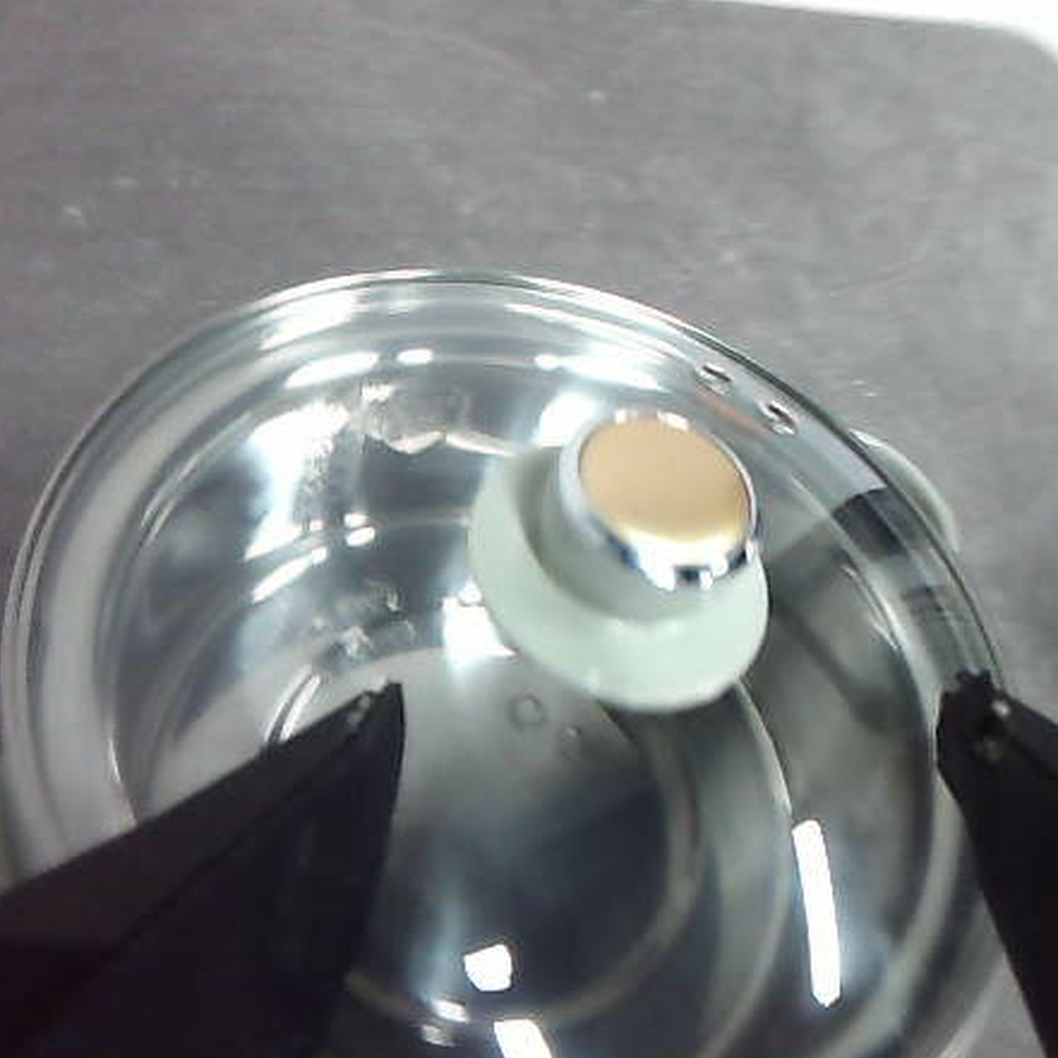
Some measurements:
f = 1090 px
### A card covers exactly one half of the image, left or right. Which half must it be if the lid is hidden?
left

### Using column numbers that increase to the right, is the column of the knob the bigger number compared with the lid?
yes

### Lowering the maximum range of a depth filter until one of the lid or the knob is dropped, which goes first?
the lid

### Suppose a depth sensor's output is colored so far things are bright and near things are dark. Which of the knob or the lid shows up darker?
the knob

